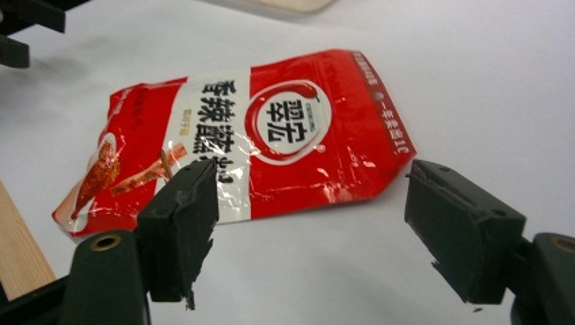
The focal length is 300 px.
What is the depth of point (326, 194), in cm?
17.4
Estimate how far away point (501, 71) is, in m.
0.23
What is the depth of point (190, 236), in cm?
7.4
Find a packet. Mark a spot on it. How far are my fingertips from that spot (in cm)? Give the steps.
Where the fingertips would meet: at (310, 179), depth: about 11.2 cm
Packet: at (292, 119), depth: about 21.4 cm
Ahead = object depth - fingertip depth = 21.4 - 11.2 = 10.2 cm
Right of the fingertips: about -0.5 cm
Down from the fingertips: about -3.7 cm
Total distance = sqrt(ahead^2 + right^2 + down^2) = sqrt(10.2^2 + (-0.5)^2 + (-3.7)^2) = 10.9 cm
